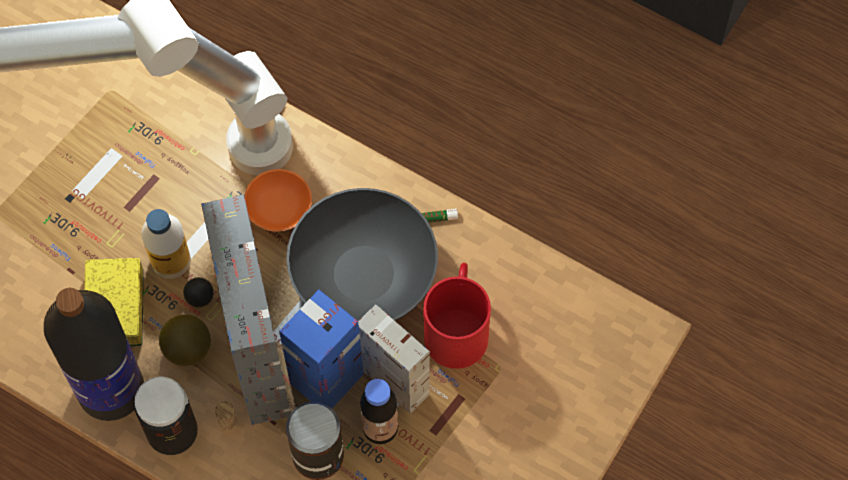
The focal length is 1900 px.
Quick one: depth of the ball at (184,340) in m?
2.42
How far from the camera would you say pixel (761,212) is in m?
3.50
ok so pixel (467,194) and the mug at (457,321), which one is further away from the camera in this shot
pixel (467,194)
From the viewpoint of this shot, is pixel (294,100) under 2 m away?
No
Estimate, in the real 3D scene, the distance from pixel (294,100) to pixel (224,149). In m, please.
1.00
The bottle at (379,412) is how far from the camera in m?
2.33
How far does the camera sit from pixel (67,294) in m?
2.18
What's the distance to pixel (32,337) from the camera position in m?
2.49
